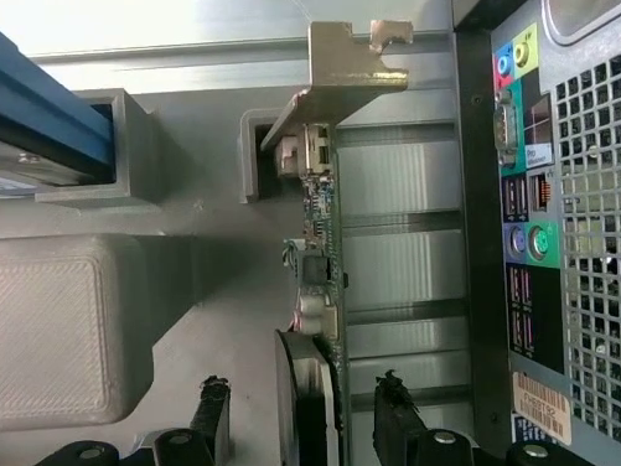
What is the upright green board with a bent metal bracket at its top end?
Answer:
A computer expansion card
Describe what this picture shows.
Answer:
A robot gripper's two dark fingers are on either side of a computer expansion card, with a computer's port panel and metal grille on the right.
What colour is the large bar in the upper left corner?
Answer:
The bar in the upper left corner is blue.
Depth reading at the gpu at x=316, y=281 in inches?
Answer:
Maybe 5.6 in.
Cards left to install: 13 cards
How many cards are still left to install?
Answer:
13 cards
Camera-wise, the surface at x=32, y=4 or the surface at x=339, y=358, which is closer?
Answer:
The surface at x=339, y=358, by the look of it.
